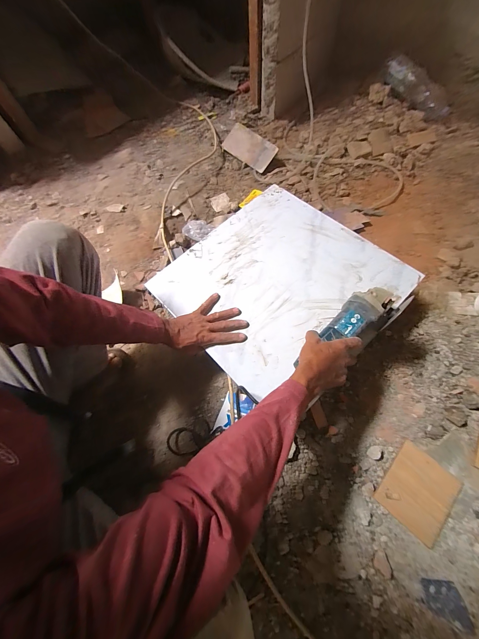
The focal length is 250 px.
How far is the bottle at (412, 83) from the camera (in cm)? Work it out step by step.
Endpoints: (386, 61), (448, 114)
Actual span ≈ 32.9 cm
Span in pixels = √((448 − 386)² + (114 − 61)²) = 82 px
Distance from the camera = focal length × actual span ÷ span in pixels = 250 × 32.9 ÷ 82 = 100.3 cm
